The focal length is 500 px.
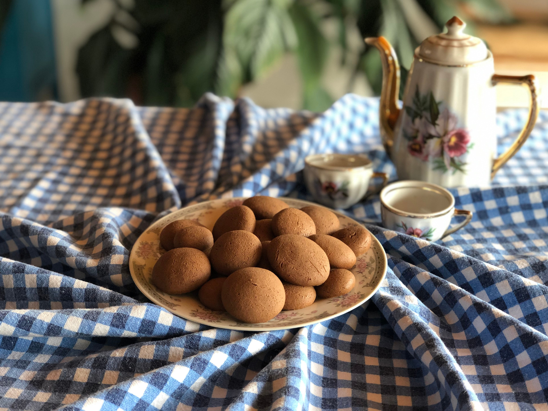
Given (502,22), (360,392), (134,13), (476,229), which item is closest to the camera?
(360,392)

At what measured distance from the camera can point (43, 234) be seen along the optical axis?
69 centimetres

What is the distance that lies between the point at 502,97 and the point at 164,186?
3.11 feet

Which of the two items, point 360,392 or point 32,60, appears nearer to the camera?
point 360,392

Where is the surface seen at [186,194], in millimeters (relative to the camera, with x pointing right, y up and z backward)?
(-160, 20, -915)

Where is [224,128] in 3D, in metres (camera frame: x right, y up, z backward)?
(-0.11, 0.17, -1.08)

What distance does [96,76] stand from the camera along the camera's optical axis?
2.15 meters

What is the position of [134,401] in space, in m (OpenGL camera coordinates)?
(-0.13, -0.19, -0.48)

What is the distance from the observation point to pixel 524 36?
2953 mm

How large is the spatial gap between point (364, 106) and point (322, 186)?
415mm

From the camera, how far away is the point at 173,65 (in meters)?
2.13

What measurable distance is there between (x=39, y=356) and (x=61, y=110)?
782mm

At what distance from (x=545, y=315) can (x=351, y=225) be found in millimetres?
273

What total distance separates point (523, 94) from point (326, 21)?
3.70ft

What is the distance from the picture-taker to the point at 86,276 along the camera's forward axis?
0.67 metres

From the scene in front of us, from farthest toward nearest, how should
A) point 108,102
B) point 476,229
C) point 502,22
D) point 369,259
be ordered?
point 502,22 > point 108,102 > point 476,229 > point 369,259

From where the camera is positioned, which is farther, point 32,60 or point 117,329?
point 32,60

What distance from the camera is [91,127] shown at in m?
1.15

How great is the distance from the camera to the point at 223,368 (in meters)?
0.53

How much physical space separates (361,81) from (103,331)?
2176 mm

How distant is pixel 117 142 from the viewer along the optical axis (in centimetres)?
106

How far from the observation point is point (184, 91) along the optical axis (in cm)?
211

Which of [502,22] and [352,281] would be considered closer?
[352,281]
